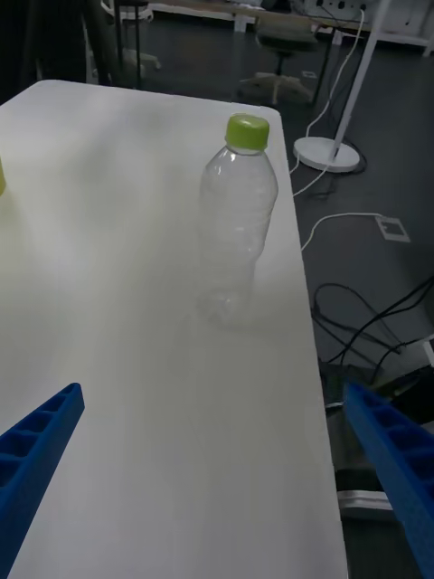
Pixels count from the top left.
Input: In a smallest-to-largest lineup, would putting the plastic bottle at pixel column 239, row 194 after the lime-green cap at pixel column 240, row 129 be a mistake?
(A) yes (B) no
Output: (B) no
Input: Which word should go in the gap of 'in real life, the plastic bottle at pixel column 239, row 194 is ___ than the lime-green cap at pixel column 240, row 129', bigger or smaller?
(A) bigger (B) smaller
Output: (A) bigger
